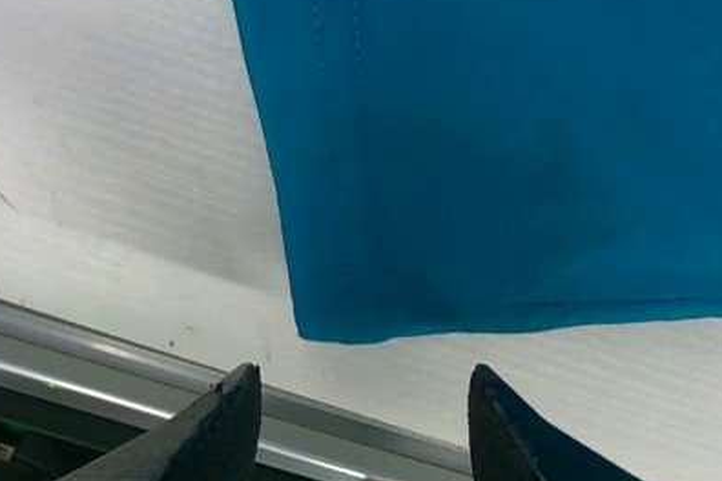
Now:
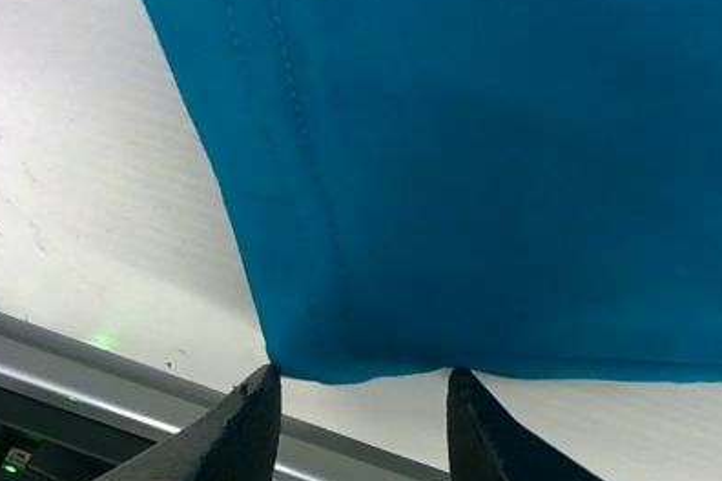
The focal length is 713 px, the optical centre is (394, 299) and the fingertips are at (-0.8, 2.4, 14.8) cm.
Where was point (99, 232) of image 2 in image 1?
[124, 203]
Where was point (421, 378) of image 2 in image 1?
[434, 339]
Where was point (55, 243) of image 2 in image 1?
[74, 216]
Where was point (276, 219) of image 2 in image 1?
[318, 181]
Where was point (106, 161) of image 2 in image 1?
[149, 129]
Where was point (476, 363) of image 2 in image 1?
[494, 321]
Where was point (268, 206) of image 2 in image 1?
[312, 169]
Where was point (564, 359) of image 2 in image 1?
[571, 305]
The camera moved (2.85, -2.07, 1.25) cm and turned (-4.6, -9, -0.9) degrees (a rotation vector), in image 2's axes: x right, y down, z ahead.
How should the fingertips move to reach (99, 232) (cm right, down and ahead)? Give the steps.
Match in image 1: (124, 203)
Lens distortion: small
Corrected for the turn = (124, 203) rotated by (4.6, 9, 0.9) degrees = (245, 146)
Parallax in x = 245 - 99 = 146 px
Pixels from centre = 245 - 394 = -149 px
Depth = (focal length * move right - pixels from centre * move ahead) / parallax = (713 * 2.85 - (-149) * 1.25) / 146 = (2032.05 - (-186.25)) / 146 = 2218.3 / 146 = 15.2 cm
Right of the camera = (x - centre x) * depth / focal length = (99 - 394) * 15.2 / 713 = -6.3 cm
Down from the camera = (y - centre y) * depth / focal length = (232 - 299) * 15.2 / 713 = -1.4 cm
Offset = (right, down, depth) - fingertips = (-6.3, -1.4, 15.2) - (-0.8, 2.4, 14.8) = (-5.5, -3.8, 0.4) cm
Is that point where the fingertips would close? no
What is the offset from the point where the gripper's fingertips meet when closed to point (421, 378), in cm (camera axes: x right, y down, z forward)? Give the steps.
Match in image 1: (434, 339)
Lens distortion: small
Corrected for the turn = (434, 339) rotated by (4.6, 9, 0.9) degrees = (548, 283)
Parallax in x = 548 - 421 = 127 px
Pixels from centre = 548 - 394 = 154 px
Depth = (focal length * move right - pixels from centre * move ahead) / parallax = (713 * 2.85 - 154 * 1.25) / 127 = (2032.05 - 192.5) / 127 = 1839.55 / 127 = 14.5 cm
Right of the camera = (x - centre x) * depth / focal length = (421 - 394) * 14.5 / 713 = 0.5 cm
Down from the camera = (y - centre y) * depth / focal length = (378 - 299) * 14.5 / 713 = 1.6 cm
Offset = (right, down, depth) - fingertips = (0.5, 1.6, 14.5) - (-0.8, 2.4, 14.8) = (1.3, -0.8, -0.3) cm
Is that point where the fingertips would close? yes
